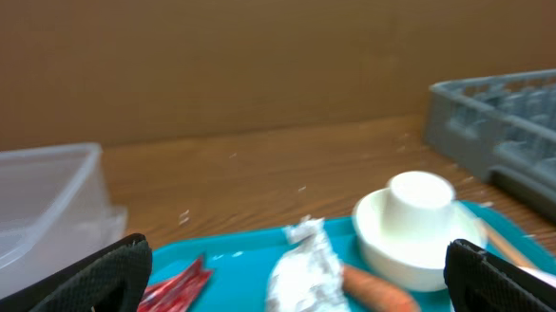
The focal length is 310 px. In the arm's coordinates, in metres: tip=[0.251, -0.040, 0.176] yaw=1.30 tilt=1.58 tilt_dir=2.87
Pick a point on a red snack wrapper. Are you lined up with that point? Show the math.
Red snack wrapper: at (168, 297)
Spot straight below the gripper: below the picture
Gap right in the picture ≈ -0.113 m
Gap up in the picture ≈ 0.110 m
Picture right, in the arm's axes = (cos(yaw), sin(yaw)) = (cos(1.30), sin(1.30)) = (0.267, 0.964)
Picture up, in the arm's axes = (-sin(yaw), cos(yaw)) = (-0.964, 0.267)
Move = gap right · picture right + gap up · picture up = -0.113 · (0.267, 0.964) + 0.110 · (-0.964, 0.267) = (-0.136, -0.080) m
Goal = tip + move = (0.251, -0.040) + (-0.136, -0.080) = (0.115, -0.120) m
Length of the move = √((-0.136)² + (-0.080)²) = 0.158 m
Lined up (within 0.02 m)? 0.158 ≥ 0.02, so no
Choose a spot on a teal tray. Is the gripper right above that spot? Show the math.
Teal tray: at (244, 254)
Spot straight below the gripper: below the picture
Gap right in the picture ≈ -0.060 m
Gap up in the picture ≈ 0.178 m
Picture right, in the arm's axes = (cos(yaw), sin(yaw)) = (cos(1.30), sin(1.30)) = (0.267, 0.964)
Picture up, in the arm's axes = (-sin(yaw), cos(yaw)) = (-0.964, 0.267)
Move = gap right · picture right + gap up · picture up = -0.060 · (0.267, 0.964) + 0.178 · (-0.964, 0.267) = (-0.188, -0.010) m
Goal = tip + move = (0.251, -0.040) + (-0.188, -0.010) = (0.063, -0.050) m
Length of the move = √((-0.188)² + (-0.010)²) = 0.188 m
Lined up (within 0.02 m)? 0.188 ≥ 0.02, so no
